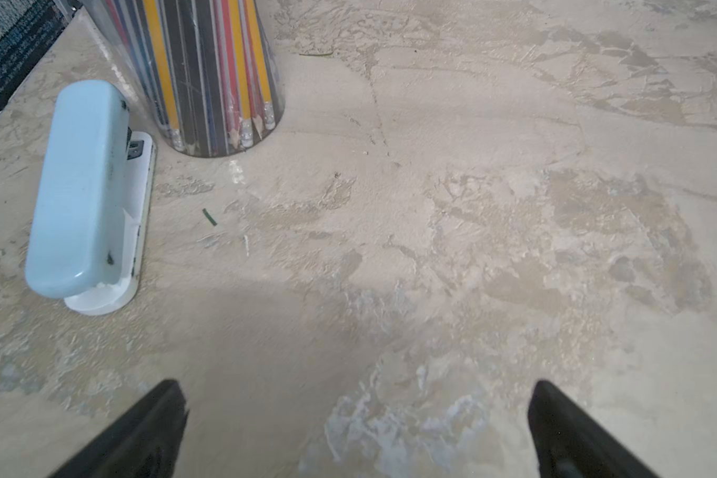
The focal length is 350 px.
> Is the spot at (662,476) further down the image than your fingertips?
yes
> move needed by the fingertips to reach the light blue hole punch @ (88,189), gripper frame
left: 12.5 cm, up: 1.8 cm and forward: 8.5 cm
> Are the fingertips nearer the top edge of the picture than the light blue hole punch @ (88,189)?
no
